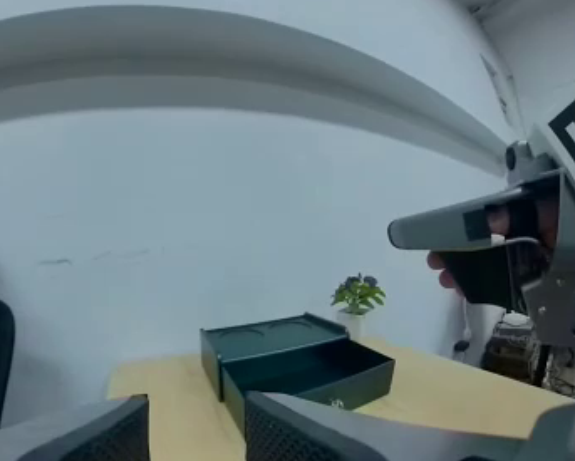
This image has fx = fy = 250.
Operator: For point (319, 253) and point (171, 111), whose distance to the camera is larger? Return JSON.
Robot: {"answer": "point (319, 253)"}
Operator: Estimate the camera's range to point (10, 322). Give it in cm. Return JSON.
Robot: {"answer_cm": 20.6}
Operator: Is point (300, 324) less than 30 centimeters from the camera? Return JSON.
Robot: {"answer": false}
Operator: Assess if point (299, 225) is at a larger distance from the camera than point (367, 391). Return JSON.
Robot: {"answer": true}
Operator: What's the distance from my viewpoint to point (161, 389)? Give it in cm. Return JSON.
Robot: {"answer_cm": 33.0}
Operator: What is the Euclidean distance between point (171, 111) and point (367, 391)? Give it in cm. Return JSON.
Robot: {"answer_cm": 67.1}
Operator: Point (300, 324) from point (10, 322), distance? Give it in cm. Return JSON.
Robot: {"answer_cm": 52.8}
